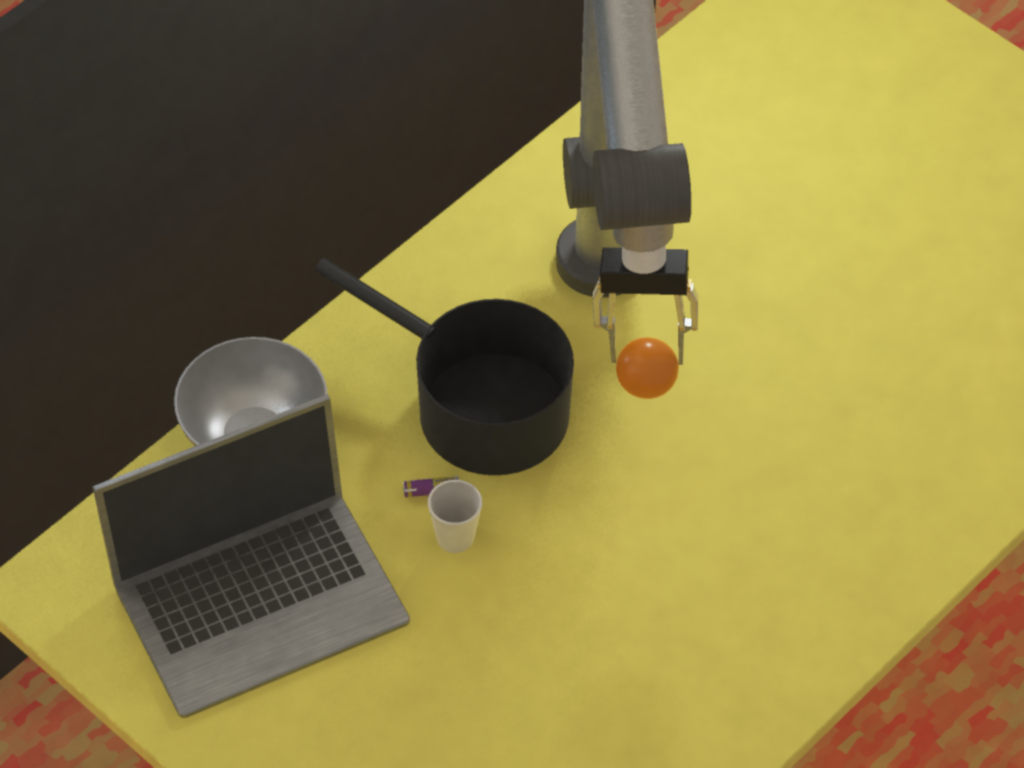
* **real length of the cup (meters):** 0.09
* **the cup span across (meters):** 0.06
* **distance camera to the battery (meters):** 4.02
